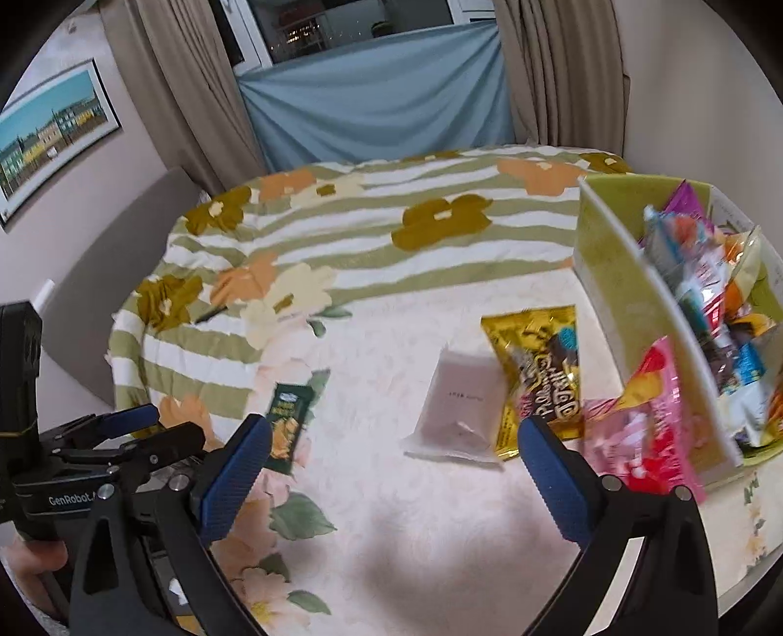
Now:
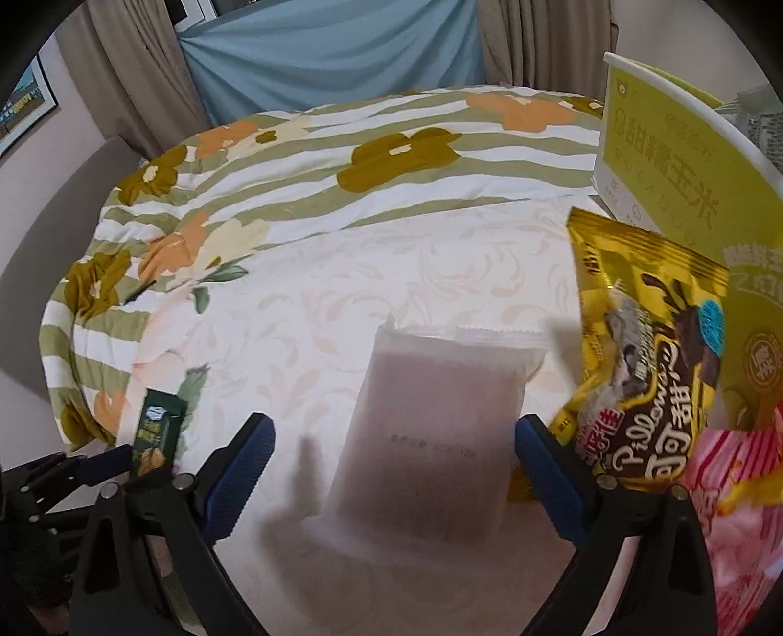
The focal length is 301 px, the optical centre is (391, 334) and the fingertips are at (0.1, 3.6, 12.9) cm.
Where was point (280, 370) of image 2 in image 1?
[382, 371]
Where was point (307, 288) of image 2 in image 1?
[394, 327]
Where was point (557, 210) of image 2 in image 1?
[546, 282]
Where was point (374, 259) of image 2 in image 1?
[434, 313]
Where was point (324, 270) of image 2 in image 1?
[404, 317]
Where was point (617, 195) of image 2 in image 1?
[584, 270]
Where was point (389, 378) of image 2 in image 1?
[446, 375]
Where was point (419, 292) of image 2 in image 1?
[461, 333]
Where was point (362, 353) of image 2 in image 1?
[429, 363]
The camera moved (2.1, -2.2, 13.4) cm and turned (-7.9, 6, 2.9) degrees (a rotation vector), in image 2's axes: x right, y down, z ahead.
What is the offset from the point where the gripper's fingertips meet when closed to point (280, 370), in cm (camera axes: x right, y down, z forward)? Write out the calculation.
Match in image 1: (382, 371)
Lens distortion: too large to triangulate
Depth by eye: about 15.1 cm
Right of the camera: about -5.9 cm
Down from the camera: about 1.9 cm
From the fingertips = (right, down, depth) - fingertips = (-5.9, 1.9, 15.1) - (0.1, 3.6, 12.9) = (-6.0, -1.7, 2.2) cm
Between the fingers? no
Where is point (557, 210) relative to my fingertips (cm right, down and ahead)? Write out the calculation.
Match in image 1: (546, 282)
Lens distortion: too large to triangulate
Depth by eye: about 18.0 cm
Right of the camera: about 12.0 cm
Down from the camera: about -8.9 cm
From the fingertips = (right, down, depth) - fingertips = (12.0, -8.9, 18.0) - (0.1, 3.6, 12.9) = (11.9, -12.5, 5.1) cm
Between the fingers? no
